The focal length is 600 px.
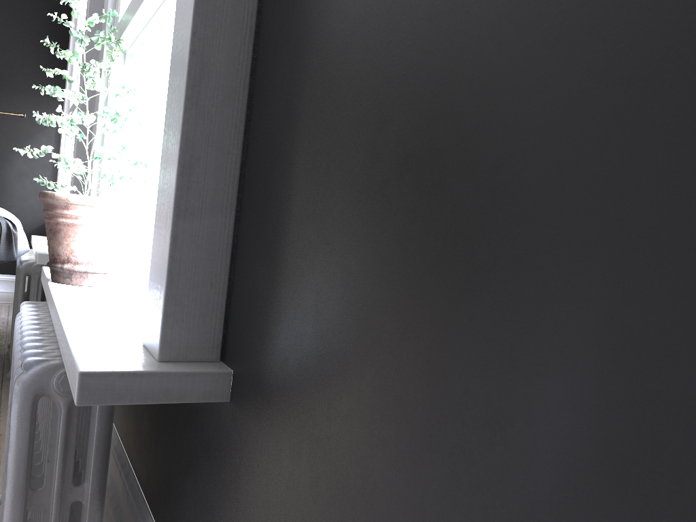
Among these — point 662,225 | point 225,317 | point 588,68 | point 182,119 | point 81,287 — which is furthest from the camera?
point 81,287

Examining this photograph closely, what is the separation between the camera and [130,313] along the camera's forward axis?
181 cm

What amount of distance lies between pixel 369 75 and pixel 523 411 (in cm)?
52

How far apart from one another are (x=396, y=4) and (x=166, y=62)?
229 centimetres

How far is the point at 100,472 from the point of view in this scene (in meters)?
1.63

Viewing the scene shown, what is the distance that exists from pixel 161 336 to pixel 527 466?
0.90 metres

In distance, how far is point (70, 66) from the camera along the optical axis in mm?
5048

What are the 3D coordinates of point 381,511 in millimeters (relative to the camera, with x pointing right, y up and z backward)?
(41, -292, -738)

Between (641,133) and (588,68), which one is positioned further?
(588,68)

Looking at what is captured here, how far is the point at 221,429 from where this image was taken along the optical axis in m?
1.29

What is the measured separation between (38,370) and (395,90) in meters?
1.23

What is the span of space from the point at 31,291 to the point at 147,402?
3.37 metres

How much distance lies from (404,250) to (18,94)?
7428 millimetres

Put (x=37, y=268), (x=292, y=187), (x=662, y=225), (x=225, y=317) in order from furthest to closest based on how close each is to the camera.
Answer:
(x=37, y=268) → (x=225, y=317) → (x=292, y=187) → (x=662, y=225)

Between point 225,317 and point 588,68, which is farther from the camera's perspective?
point 225,317

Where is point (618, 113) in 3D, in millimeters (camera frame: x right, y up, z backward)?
(218, 129, -485)

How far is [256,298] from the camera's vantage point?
117cm

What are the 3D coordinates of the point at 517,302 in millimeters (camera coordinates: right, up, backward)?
(159, -28, -566)

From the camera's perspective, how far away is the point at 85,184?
243 cm

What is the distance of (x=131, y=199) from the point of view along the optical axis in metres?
2.79

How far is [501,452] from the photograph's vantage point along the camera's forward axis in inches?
22.5

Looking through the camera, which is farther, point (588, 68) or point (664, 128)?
point (588, 68)

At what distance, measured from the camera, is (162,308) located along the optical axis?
1.25m
